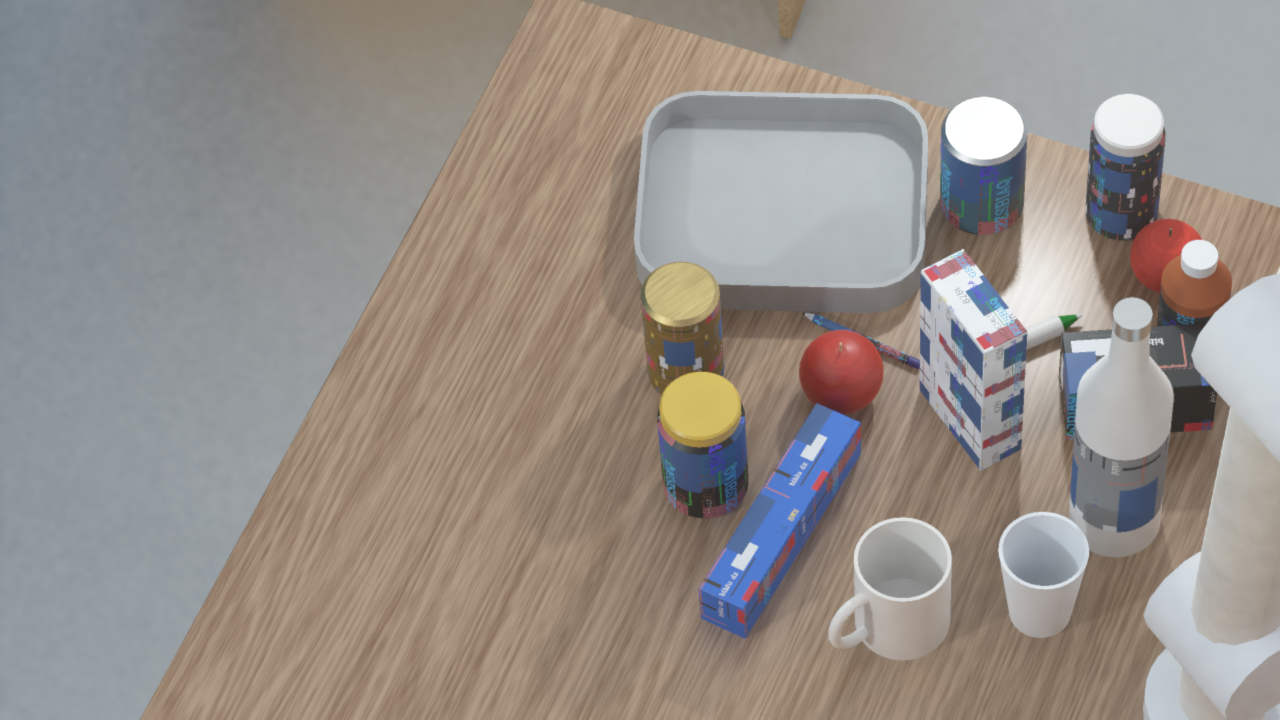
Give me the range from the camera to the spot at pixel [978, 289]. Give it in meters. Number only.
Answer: 3.19
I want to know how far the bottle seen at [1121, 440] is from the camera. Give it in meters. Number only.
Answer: 3.10
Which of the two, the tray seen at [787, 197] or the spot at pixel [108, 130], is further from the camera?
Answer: spot at pixel [108, 130]
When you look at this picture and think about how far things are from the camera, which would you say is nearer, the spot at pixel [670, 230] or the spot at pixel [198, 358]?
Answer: spot at pixel [670, 230]
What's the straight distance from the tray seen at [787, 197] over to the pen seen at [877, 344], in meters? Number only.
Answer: 0.18
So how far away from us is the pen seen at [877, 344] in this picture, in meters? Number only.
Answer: 3.37
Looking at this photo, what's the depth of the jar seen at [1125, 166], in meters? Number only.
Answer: 3.33
